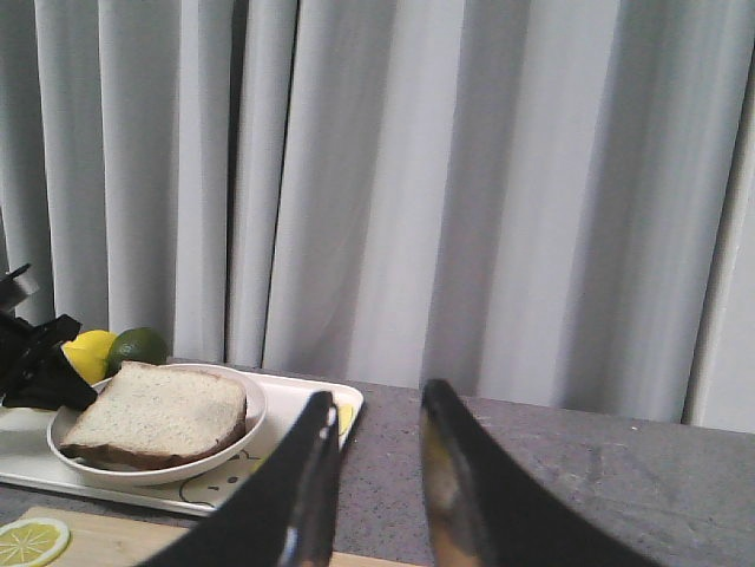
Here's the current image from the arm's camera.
**Question:** Set the gripper width for the bread: how wide is it?
**Answer:** 14.6 cm, roughly.

